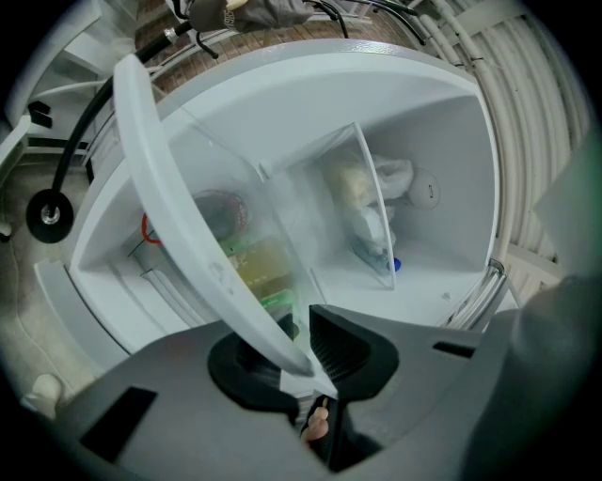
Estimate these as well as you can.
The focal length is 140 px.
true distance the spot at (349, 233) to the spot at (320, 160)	293 mm
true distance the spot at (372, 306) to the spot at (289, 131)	417 mm
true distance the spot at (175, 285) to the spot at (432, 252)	699 mm
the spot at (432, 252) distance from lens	363 mm
